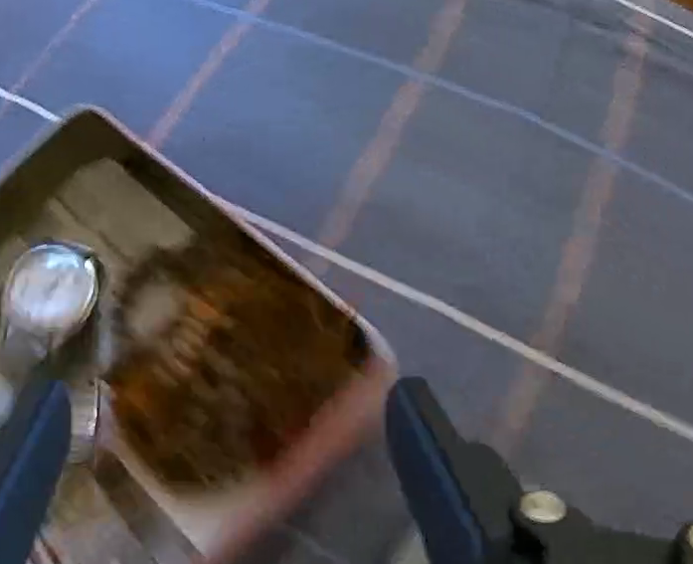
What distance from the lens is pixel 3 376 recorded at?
208mm

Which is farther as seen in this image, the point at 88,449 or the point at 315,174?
the point at 315,174

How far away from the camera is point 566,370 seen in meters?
0.205

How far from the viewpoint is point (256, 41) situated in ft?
0.870

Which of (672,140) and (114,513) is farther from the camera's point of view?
(672,140)

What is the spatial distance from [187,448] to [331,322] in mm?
61

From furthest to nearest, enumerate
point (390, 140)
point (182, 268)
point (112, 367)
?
1. point (390, 140)
2. point (182, 268)
3. point (112, 367)

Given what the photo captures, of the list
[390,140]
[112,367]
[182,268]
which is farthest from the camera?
[390,140]

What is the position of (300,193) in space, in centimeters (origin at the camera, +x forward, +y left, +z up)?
(23.5, 1.8, 3.4)

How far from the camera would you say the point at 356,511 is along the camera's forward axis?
19.1 centimetres

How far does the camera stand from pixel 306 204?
0.233 metres

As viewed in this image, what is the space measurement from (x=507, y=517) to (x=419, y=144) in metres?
0.181

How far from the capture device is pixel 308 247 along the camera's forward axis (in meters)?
0.227

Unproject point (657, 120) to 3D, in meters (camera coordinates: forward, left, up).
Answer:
(0.239, -0.141, 0.066)

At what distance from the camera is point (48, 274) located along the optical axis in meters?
0.198

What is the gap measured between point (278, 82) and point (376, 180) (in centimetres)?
6.6

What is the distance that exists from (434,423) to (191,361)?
0.322ft

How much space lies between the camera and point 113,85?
0.260 metres

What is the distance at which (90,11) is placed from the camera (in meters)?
0.280

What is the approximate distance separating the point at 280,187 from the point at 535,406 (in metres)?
0.127

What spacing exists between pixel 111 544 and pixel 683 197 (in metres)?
0.256

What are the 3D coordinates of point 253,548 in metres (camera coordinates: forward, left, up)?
(0.186, 0.027, -0.088)
